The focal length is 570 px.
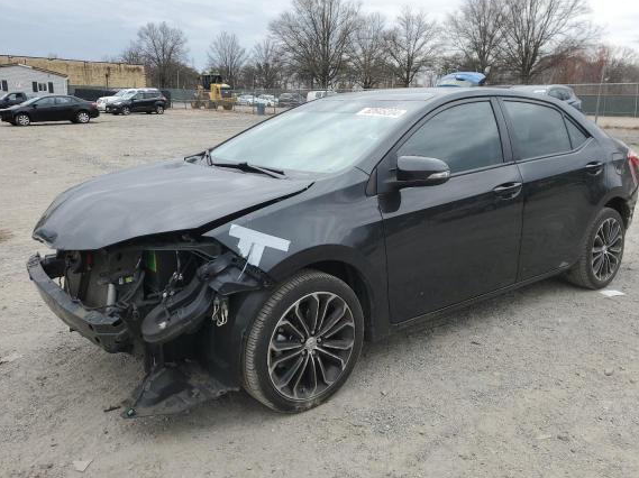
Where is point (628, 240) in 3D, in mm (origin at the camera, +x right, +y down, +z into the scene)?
(3613, 20, 6554)

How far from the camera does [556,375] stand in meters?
3.43

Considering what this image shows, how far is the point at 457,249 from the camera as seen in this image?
141 inches

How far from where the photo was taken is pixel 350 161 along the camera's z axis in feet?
10.8

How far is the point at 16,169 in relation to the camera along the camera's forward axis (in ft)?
41.8

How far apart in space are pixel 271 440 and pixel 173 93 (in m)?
65.9

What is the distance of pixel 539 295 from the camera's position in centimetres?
475

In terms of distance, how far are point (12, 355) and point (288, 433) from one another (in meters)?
2.04

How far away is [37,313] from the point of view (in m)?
4.42

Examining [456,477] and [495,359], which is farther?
[495,359]

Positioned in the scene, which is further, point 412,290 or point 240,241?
point 412,290

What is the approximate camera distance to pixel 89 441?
2842 mm

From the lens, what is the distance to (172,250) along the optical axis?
9.07 ft

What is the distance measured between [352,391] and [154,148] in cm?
1513

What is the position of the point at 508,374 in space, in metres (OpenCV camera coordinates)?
(1.16, 0.83, 3.46)

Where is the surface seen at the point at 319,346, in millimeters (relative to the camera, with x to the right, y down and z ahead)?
(0, 581, 3071)

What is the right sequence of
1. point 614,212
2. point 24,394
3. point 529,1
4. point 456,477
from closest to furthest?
point 456,477, point 24,394, point 614,212, point 529,1

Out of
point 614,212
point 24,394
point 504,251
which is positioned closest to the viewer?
point 24,394

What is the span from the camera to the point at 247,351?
277 centimetres

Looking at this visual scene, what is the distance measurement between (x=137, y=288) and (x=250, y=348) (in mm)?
620

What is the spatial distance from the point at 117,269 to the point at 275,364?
929 mm

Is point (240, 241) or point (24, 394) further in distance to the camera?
point (24, 394)

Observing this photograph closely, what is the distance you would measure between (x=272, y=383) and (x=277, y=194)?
96cm
